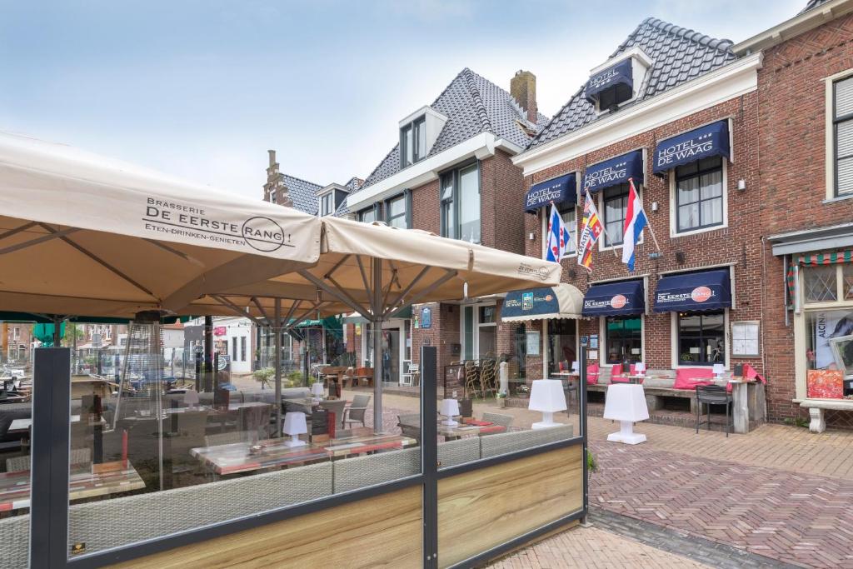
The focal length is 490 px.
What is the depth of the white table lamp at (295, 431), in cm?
422.3
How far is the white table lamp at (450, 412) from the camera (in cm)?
485.5
